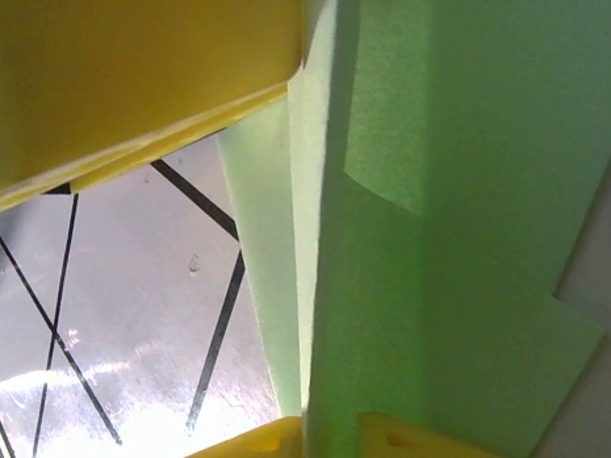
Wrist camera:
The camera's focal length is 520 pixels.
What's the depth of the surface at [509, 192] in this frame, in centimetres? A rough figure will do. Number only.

8

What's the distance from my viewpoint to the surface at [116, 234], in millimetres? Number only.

179

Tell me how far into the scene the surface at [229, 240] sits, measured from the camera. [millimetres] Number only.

133

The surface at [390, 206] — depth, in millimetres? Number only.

95

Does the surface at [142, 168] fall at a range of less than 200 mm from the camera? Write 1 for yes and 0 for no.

1

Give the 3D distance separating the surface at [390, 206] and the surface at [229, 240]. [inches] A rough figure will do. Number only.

2

